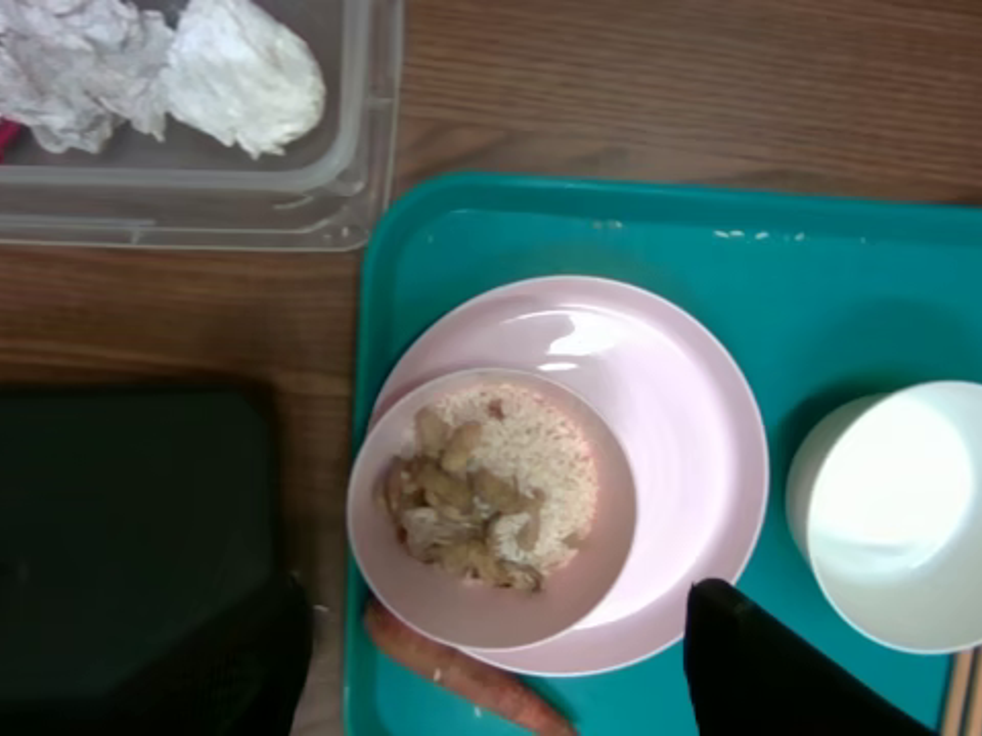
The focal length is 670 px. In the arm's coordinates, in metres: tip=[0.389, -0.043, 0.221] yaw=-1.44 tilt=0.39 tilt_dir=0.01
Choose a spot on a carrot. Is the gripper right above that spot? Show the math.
Carrot: pixel (465, 675)
Going straight down, the gripper lands at: (477, 414)
Offset right in the image ≈ -0.006 m
Offset up in the image ≈ -0.120 m
Image right, in the arm's axes = (cos(yaw), sin(yaw)) = (cos(-1.44), sin(-1.44)) = (0.130, -0.991)
Image up, in the arm's axes = (-sin(yaw), cos(yaw)) = (0.991, 0.130)
Move = offset right × image right + offset up × image up = -0.006 × (0.130, -0.991) + (-0.120) × (0.991, 0.130) = (-0.120, -0.010) m
Target = tip + move = (0.389, -0.043) + (-0.120, -0.010) = (0.269, -0.053) m
Distance to move = √((-0.120)² + (-0.010)²) = 0.120 m
Lined up (within 0.02 m)? 0.120 ≥ 0.02, so no
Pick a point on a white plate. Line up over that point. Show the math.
White plate: pixel (588, 330)
Going straight down, the gripper lands at: (477, 414)
Offset right in the image ≈ 0.051 m
Offset up in the image ≈ 0.039 m
Image right, in the arm's axes = (cos(yaw), sin(yaw)) = (cos(-1.44), sin(-1.44)) = (0.130, -0.991)
Image up, in the arm's axes = (-sin(yaw), cos(yaw)) = (0.991, 0.130)
Move = offset right × image right + offset up × image up = 0.051 × (0.130, -0.991) + 0.039 × (0.991, 0.130) = (0.045, -0.045) m
Target = tip + move = (0.389, -0.043) + (0.045, -0.045) = (0.434, -0.088) m
Distance to move = √(0.045² + (-0.045)²) = 0.064 m
Lined up before the move (within 0.02 m)? 0.064 ≥ 0.02, so no
